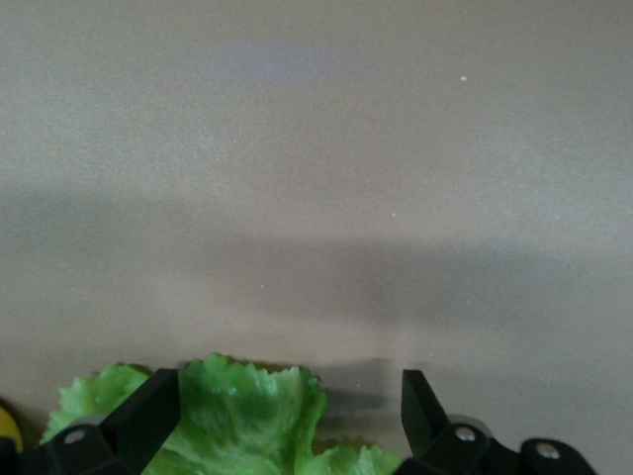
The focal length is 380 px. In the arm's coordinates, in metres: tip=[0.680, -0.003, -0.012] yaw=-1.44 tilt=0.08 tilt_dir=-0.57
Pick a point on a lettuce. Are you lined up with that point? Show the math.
Lettuce: at (237, 416)
Spot straight below the gripper: (293, 378)
Gap right in the picture ≈ -0.020 m
Gap up in the picture ≈ -0.002 m
Picture right, in the arm's axes = (cos(yaw), sin(yaw)) = (cos(-1.44), sin(-1.44)) = (0.130, -0.991)
Picture up, in the arm's axes = (-sin(yaw), cos(yaw)) = (0.991, 0.130)
Move = gap right * picture right + gap up * picture up = -0.020 * (0.130, -0.991) + (-0.002) * (0.991, 0.130) = (-0.005, 0.020) m
Goal = tip + move = (0.680, -0.003) + (-0.005, 0.020) = (0.675, 0.017) m
Distance to move = sqrt((-0.005)^2 + 0.020^2) = 0.021 m
Lined up (within 0.02 m)? 0.021 >= 0.02, so no
